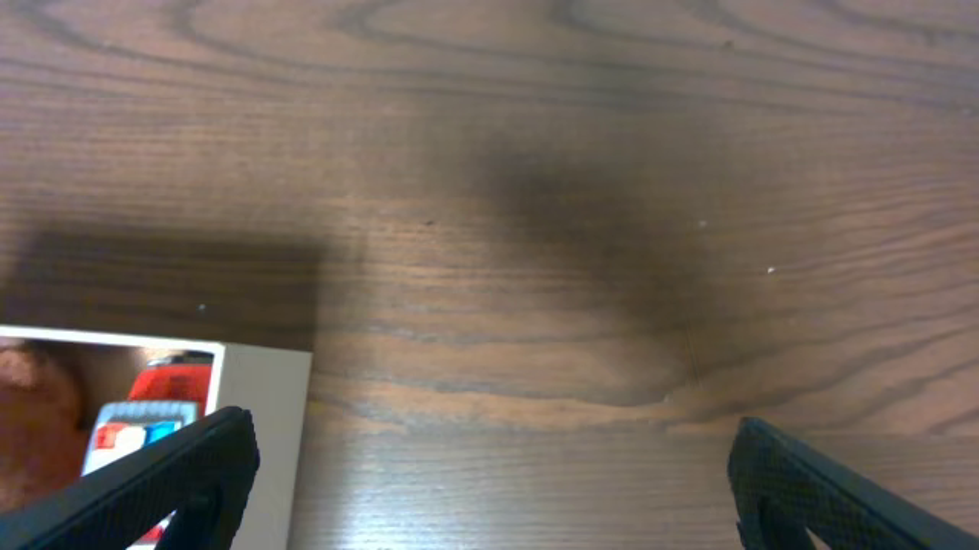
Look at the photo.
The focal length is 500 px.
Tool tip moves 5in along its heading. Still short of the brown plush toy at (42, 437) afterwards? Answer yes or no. No
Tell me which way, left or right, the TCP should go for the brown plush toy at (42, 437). Left
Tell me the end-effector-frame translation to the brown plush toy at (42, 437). 7.2in to the left, 3.0in down, 3.3in forward
